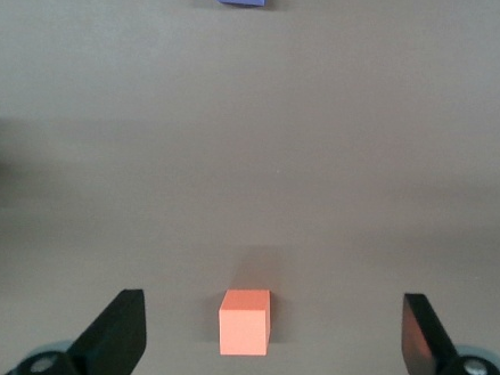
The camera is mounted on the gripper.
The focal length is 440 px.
The orange block appears at a camera distance of 22.4 inches.
The real-world width of the orange block is close to 2.6 inches.
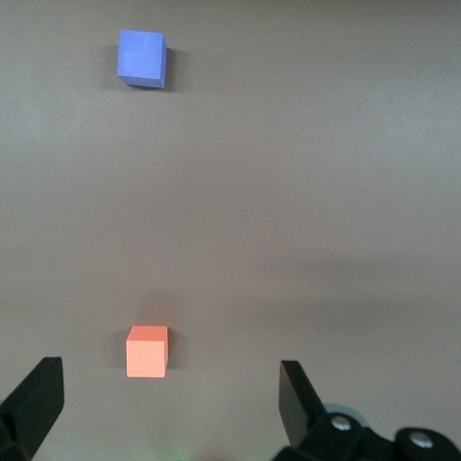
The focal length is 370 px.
The orange block at x=146, y=341 appears at a camera distance of 23.1 inches.
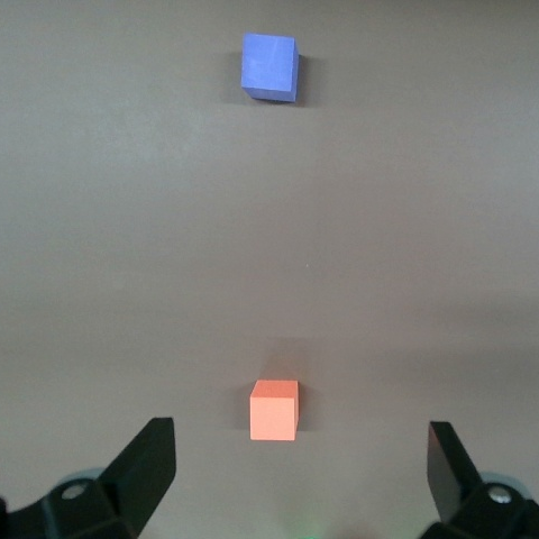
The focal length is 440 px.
The orange block at x=275, y=398 appears at a camera distance of 23.1 inches.
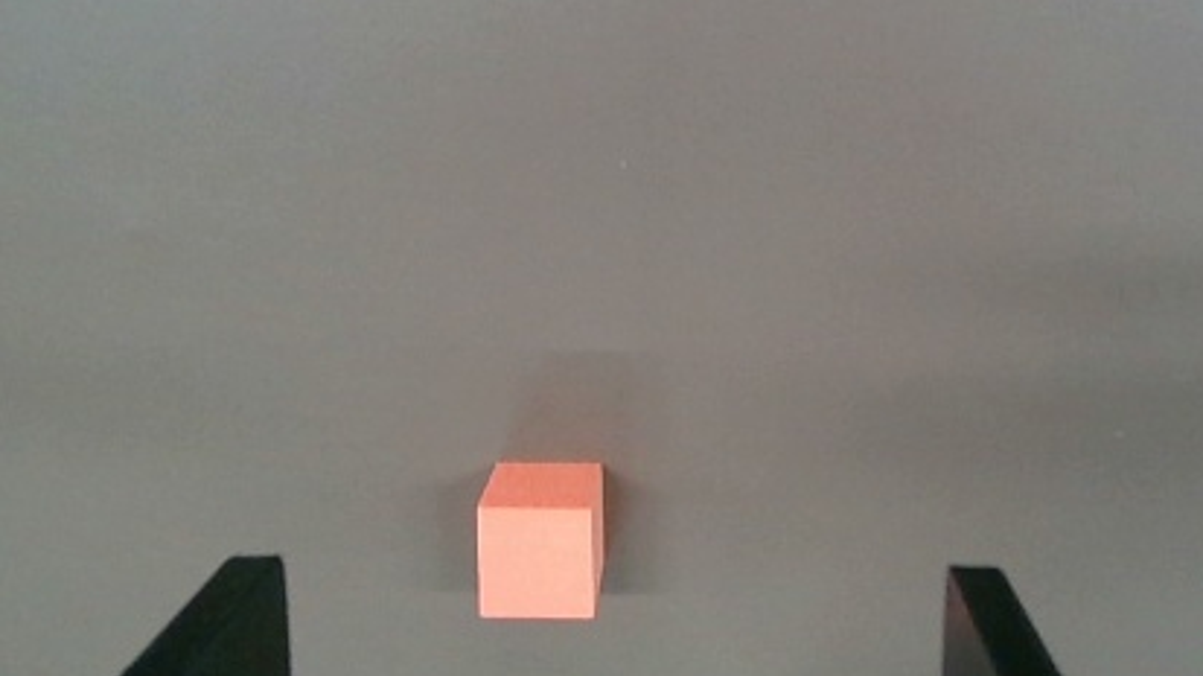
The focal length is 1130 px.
The orange block appears at a camera distance of 23.1 inches.
